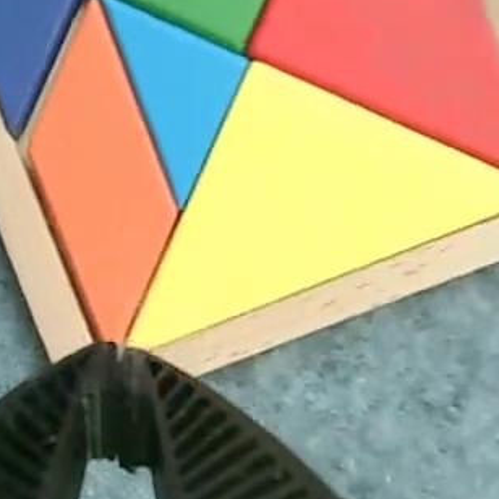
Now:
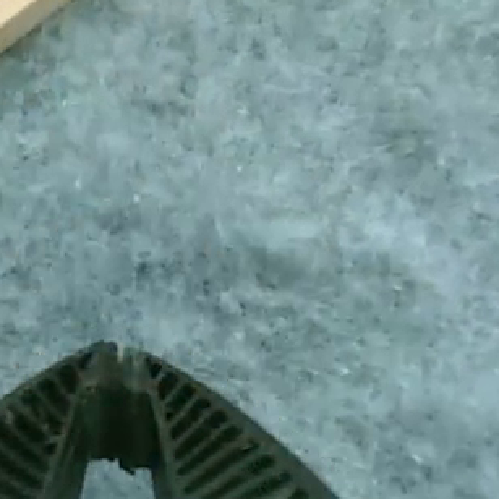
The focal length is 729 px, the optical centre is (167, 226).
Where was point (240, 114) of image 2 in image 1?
[495, 437]
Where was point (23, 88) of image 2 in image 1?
[326, 354]
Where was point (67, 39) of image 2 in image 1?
[376, 324]
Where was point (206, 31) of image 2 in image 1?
[493, 356]
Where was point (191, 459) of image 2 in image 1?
on the gripper
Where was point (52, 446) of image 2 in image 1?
on the gripper
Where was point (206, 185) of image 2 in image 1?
[446, 486]
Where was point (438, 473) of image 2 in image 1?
out of view
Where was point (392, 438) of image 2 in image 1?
out of view
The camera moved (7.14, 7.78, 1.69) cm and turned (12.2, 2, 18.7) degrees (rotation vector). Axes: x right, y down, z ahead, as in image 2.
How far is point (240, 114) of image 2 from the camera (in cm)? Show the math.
In image 1: (495, 437)
Lens distortion: small
Corrected for the turn = (495, 437) rotated by (-12.2, -2, -18.7) degrees = (566, 487)
Parallax in y = 487 − 114 = 373 px
Pixels from centre = 487 − 226 = 261 px
Depth = (focal length × move down − pixels from centre × move ahead) / parallax = (729 × 7.78 − 261 × 1.69) / 373 = (5671.62 − 441.09) / 373 = 5230.53 / 373 = 14.0 cm
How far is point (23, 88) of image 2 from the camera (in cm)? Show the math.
In image 1: (326, 354)
Lens distortion: small
Corrected for the turn = (326, 354) rotated by (-12.2, -2, -18.7) degrees = (368, 460)
Parallax in y = 460 − 88 = 372 px
Pixels from centre = 460 − 226 = 234 px
Depth = (focal length × move down − pixels from centre × move ahead) / parallax = (729 × 7.78 − 234 × 1.69) / 372 = (5671.62 − 395.46) / 372 = 5276.16 / 372 = 14.2 cm
